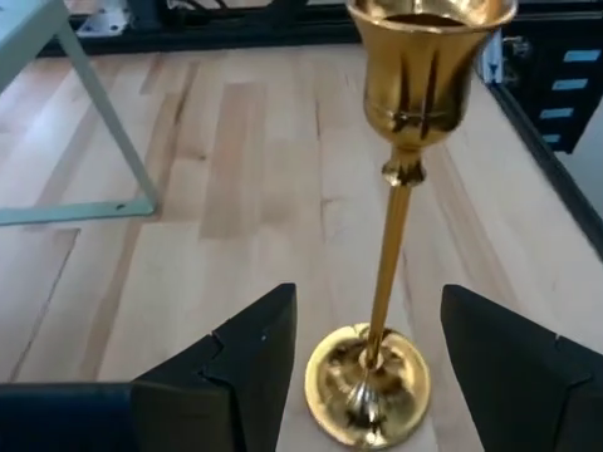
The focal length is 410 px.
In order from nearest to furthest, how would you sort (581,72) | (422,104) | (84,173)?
(422,104)
(84,173)
(581,72)

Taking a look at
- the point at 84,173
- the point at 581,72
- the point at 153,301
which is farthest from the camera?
the point at 581,72

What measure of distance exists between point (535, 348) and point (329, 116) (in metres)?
0.343

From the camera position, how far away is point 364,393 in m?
0.195

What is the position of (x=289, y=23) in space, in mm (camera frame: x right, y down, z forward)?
(-13, -232, 469)

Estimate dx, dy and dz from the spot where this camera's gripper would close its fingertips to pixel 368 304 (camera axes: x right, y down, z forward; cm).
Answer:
(2.1, 2.7, 13.2)

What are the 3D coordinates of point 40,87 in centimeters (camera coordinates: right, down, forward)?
(-26.8, -14.3, 44.1)

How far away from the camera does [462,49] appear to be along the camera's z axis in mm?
83

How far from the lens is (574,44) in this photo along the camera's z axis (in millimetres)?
453

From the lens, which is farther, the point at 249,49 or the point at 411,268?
the point at 249,49

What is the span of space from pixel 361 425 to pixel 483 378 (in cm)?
12.6

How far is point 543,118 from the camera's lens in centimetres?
51.2

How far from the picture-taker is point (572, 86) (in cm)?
48.4

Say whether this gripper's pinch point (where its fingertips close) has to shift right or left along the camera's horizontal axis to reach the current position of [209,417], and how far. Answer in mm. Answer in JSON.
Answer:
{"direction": "left", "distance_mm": 31}

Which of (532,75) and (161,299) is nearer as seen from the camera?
(161,299)

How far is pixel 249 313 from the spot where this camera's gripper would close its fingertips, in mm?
37

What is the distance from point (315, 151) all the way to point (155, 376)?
0.300 metres

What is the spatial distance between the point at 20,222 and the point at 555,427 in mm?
343

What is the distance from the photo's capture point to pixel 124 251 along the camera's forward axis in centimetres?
27.9

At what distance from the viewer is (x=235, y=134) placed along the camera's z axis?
36.6 cm

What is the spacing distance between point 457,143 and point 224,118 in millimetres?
213

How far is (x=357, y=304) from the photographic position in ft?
0.789

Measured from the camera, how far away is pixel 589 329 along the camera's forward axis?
0.716 ft

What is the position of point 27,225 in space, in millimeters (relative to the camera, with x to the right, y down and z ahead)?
(-194, 0, 302)

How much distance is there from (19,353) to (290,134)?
24.8 centimetres

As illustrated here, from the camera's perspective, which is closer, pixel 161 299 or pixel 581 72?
pixel 161 299

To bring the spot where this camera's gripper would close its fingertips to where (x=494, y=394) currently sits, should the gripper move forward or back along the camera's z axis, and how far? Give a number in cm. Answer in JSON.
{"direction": "back", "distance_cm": 3.3}
